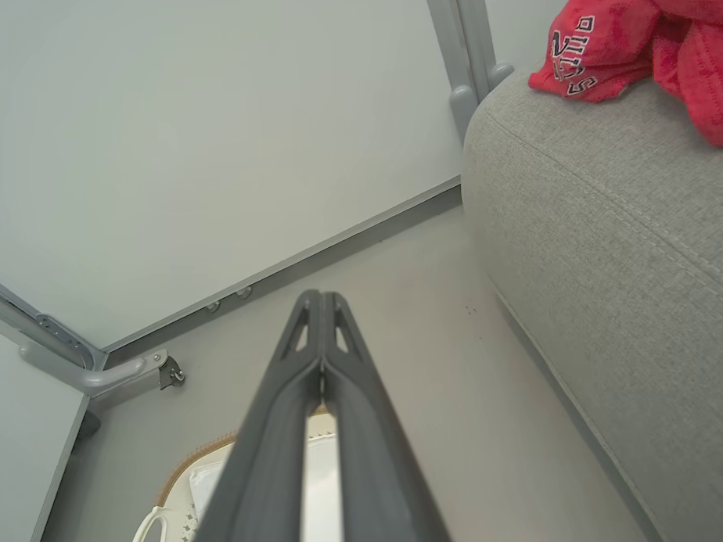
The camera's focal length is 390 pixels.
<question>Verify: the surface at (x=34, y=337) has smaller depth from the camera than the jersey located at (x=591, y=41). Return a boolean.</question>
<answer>false</answer>
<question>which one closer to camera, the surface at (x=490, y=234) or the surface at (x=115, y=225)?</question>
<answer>the surface at (x=490, y=234)</answer>
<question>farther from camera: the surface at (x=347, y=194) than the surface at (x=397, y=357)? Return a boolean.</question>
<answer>true</answer>
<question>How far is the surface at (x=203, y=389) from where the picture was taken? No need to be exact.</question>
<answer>approx. 81 cm</answer>
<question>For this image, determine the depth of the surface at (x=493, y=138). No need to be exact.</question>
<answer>approx. 40 cm</answer>
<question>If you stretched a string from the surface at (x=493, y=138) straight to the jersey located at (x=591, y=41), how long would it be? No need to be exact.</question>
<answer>approx. 13 cm</answer>
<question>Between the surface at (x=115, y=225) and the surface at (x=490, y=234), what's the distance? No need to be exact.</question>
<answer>approx. 70 cm</answer>
